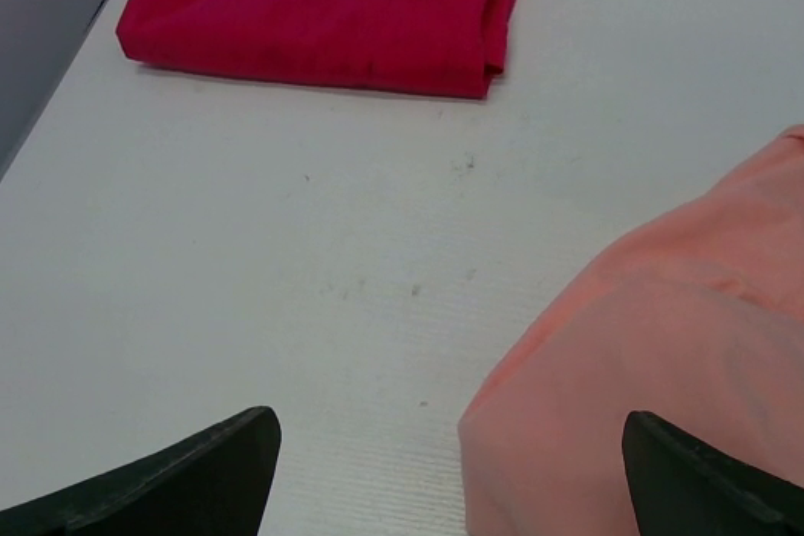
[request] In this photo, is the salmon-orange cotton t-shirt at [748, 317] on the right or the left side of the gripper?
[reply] right
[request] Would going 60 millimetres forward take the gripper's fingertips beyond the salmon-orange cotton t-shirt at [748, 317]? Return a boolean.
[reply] True
